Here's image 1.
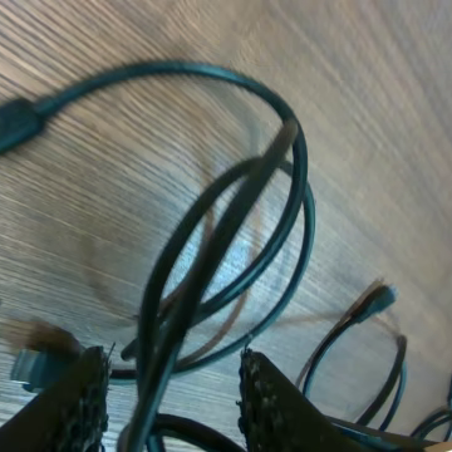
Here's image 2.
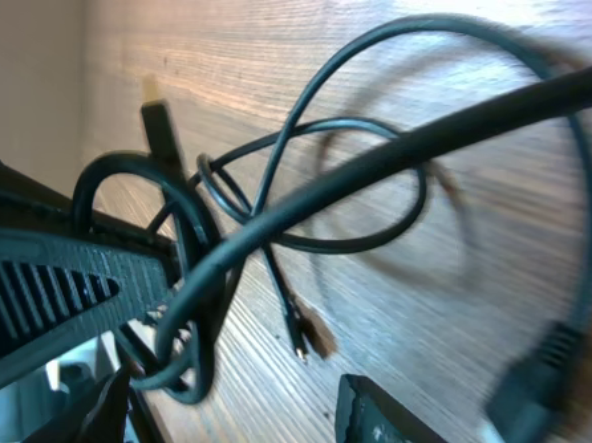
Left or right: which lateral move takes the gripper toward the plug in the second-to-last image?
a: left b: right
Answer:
a: left
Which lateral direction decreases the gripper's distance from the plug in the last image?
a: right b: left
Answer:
a: right
